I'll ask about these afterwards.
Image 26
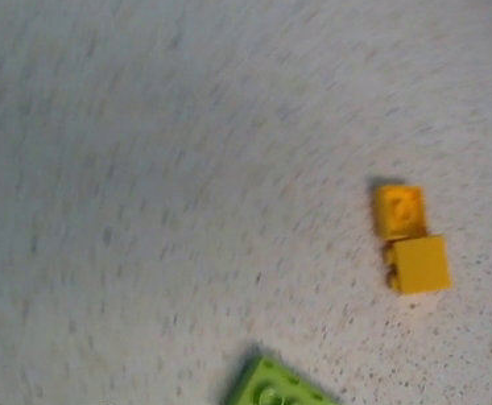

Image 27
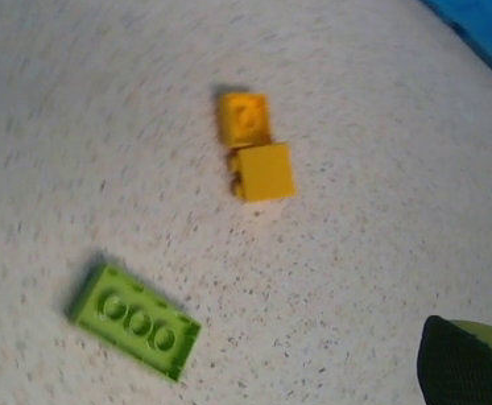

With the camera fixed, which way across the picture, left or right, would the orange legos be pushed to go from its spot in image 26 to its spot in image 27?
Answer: left
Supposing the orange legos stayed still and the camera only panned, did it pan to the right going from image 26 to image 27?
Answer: yes
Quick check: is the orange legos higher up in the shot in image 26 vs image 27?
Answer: no
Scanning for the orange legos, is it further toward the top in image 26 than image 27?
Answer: no
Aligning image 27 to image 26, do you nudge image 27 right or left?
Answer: right
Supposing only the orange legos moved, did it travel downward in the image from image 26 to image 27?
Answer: no
